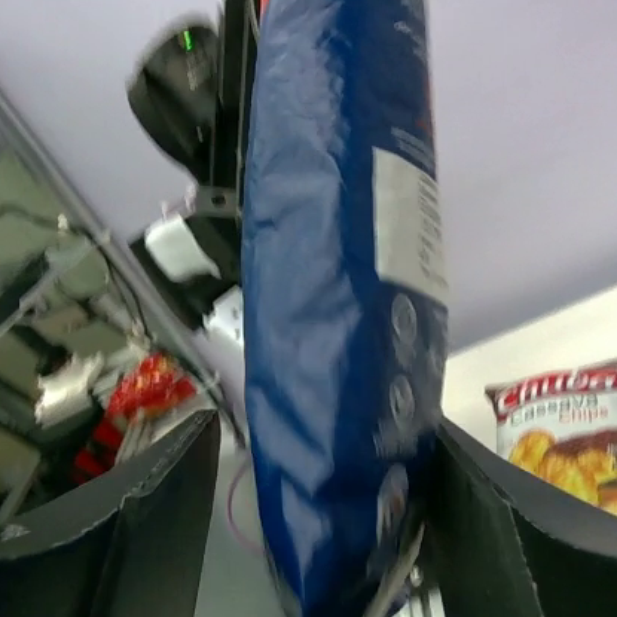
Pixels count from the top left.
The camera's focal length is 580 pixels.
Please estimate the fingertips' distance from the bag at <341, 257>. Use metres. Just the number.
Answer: 0.061
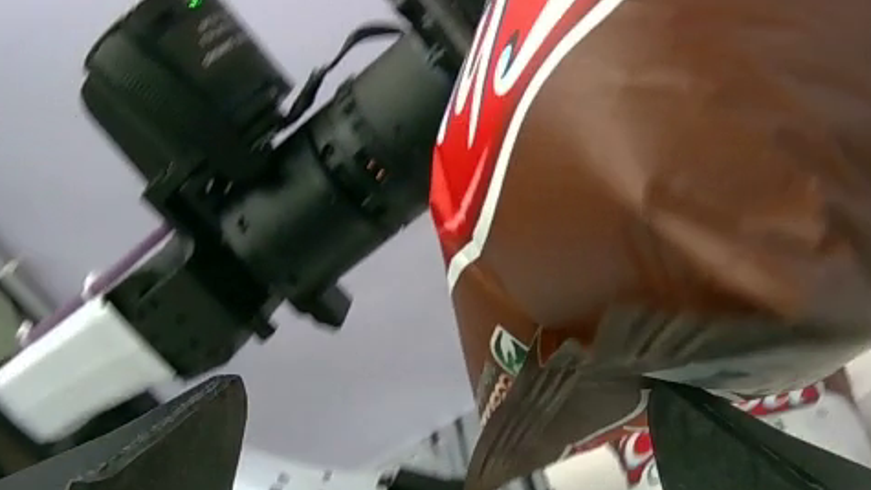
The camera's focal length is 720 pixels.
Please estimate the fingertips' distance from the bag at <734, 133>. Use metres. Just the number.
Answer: 0.081
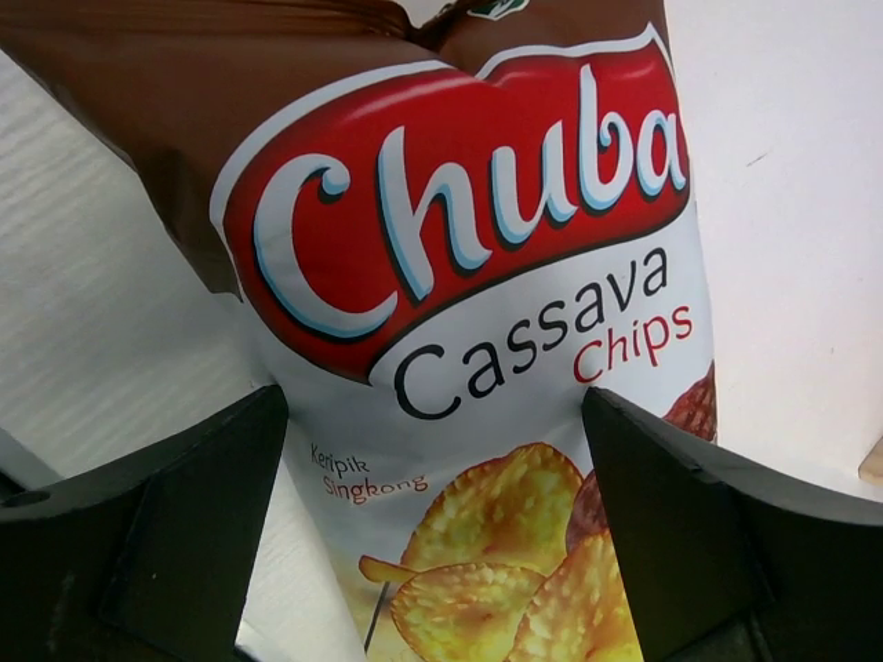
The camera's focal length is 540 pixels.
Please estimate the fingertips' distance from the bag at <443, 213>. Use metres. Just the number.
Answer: 0.059
